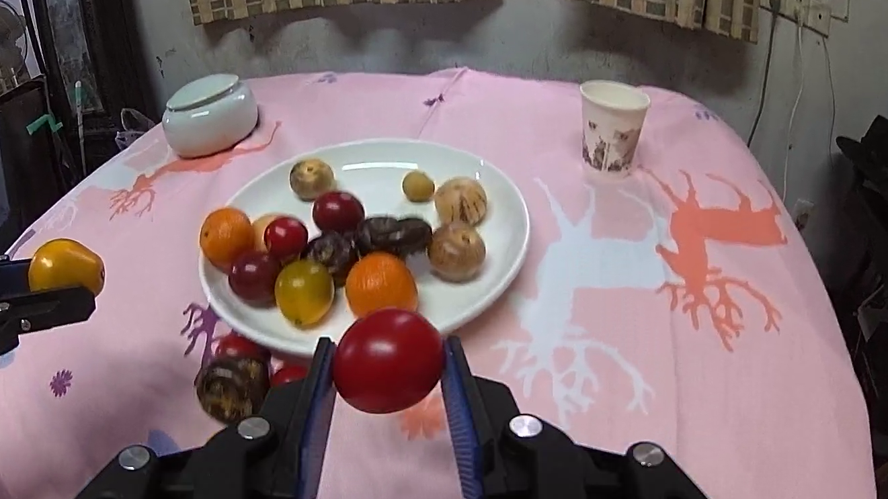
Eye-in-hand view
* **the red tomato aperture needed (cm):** 3.1
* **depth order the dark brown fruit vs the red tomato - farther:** dark brown fruit
